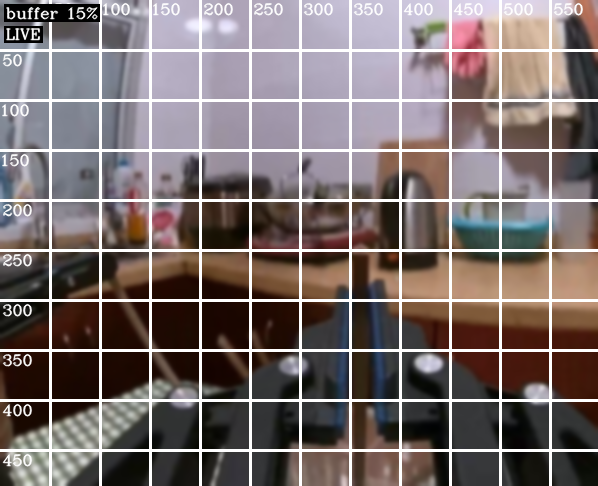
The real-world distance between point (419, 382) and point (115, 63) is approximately 188.7cm.
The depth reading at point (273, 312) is 83.7cm.
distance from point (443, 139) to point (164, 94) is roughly 126.0cm
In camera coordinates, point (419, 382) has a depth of 7.5cm.
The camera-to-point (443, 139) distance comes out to 106.8cm.
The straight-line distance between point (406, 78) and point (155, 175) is 103.1cm.
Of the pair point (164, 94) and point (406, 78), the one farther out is point (164, 94).
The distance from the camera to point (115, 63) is 142.5cm.
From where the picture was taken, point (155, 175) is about 132.8cm away.
